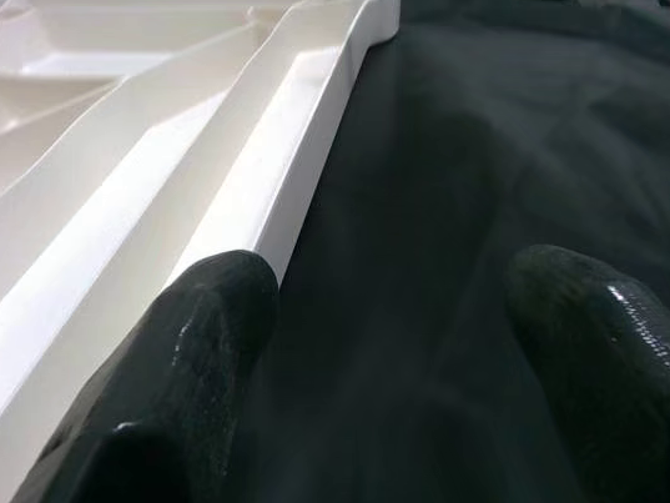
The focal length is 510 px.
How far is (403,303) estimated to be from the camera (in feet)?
0.66

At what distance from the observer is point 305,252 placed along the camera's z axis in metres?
0.23

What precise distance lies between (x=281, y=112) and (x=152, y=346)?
0.22 meters

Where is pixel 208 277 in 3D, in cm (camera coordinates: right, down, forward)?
(-2.0, 0.4, 8.1)

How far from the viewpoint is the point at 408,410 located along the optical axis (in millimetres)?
167

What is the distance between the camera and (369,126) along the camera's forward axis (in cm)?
29.4

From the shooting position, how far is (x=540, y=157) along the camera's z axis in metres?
0.26

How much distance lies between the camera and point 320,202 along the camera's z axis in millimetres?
250

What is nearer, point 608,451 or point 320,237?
point 608,451

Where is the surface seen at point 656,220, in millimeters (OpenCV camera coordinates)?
(148, -14, 227)

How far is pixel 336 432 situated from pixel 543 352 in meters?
0.10

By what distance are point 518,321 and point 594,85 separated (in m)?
0.28

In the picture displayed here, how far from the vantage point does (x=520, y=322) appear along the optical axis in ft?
0.31

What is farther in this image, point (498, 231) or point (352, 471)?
point (498, 231)

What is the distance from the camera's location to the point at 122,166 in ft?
0.83

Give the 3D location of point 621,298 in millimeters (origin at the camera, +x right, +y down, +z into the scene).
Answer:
(40, 7, 69)

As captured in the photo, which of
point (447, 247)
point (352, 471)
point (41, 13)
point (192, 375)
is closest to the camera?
point (192, 375)

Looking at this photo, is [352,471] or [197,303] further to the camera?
[352,471]

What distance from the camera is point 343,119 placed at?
304mm

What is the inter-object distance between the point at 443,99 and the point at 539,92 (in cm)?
6.0

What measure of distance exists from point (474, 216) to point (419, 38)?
0.650 feet

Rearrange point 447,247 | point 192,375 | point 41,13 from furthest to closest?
1. point 41,13
2. point 447,247
3. point 192,375

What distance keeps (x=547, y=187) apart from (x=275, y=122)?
14.0 centimetres
